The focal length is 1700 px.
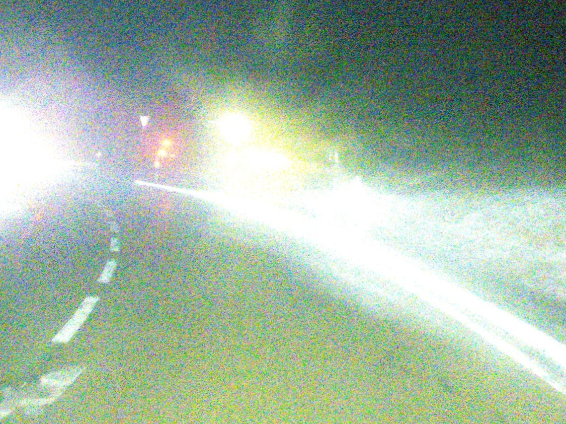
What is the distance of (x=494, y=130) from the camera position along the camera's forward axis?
3878cm

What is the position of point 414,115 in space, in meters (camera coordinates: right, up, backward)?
(3.72, 2.71, -48.06)

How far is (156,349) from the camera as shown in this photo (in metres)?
13.6

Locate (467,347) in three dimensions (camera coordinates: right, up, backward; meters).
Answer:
(1.49, -1.09, -13.77)

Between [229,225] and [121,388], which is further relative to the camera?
[229,225]

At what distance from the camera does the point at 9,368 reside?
40.4ft

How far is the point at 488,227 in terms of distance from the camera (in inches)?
1181

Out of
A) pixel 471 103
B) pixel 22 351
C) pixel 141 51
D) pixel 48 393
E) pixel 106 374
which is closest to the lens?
pixel 48 393

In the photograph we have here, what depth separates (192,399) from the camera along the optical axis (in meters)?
10.8

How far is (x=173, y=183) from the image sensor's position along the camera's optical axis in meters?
57.5

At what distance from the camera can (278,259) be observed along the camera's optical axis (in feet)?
170

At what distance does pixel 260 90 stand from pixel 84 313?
4153cm

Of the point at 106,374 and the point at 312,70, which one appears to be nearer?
the point at 106,374

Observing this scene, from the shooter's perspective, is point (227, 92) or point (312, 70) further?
point (227, 92)

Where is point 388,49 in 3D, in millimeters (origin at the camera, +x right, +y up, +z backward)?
(3203, 4895, -51472)

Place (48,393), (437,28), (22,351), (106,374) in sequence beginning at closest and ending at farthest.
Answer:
(48,393) < (106,374) < (22,351) < (437,28)

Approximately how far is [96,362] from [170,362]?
0.54 metres

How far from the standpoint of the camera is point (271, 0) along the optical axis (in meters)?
57.1

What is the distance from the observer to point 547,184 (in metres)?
34.5

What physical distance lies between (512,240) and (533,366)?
15.0 meters

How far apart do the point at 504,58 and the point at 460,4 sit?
175 centimetres

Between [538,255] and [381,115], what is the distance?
2757 centimetres

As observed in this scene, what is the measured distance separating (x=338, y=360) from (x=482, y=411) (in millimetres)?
2757
